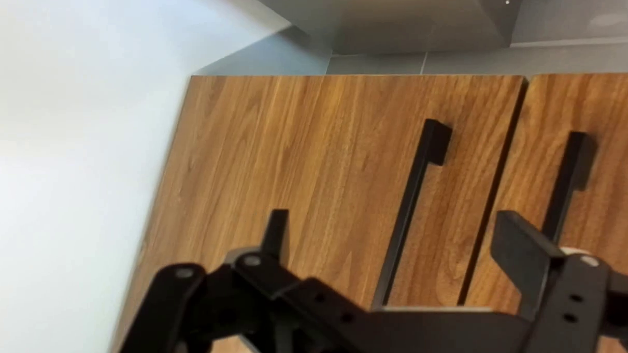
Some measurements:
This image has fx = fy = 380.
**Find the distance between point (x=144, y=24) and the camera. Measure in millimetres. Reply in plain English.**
The distance between the lens and point (x=144, y=24) is 666 millimetres.

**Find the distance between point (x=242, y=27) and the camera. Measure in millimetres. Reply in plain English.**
The distance between the lens and point (x=242, y=27) is 795 millimetres.

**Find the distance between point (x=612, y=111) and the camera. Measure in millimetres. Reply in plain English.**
The distance between the lens and point (x=612, y=111) is 254 millimetres.

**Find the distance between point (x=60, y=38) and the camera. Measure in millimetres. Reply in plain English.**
The distance between the lens and point (x=60, y=38) is 588 millimetres.

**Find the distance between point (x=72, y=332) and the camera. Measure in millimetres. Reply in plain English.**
The distance between the lens and point (x=72, y=332) is 678 millimetres.

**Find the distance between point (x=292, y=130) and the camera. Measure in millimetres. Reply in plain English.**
The distance between the lens and point (x=292, y=130) is 484 millimetres.

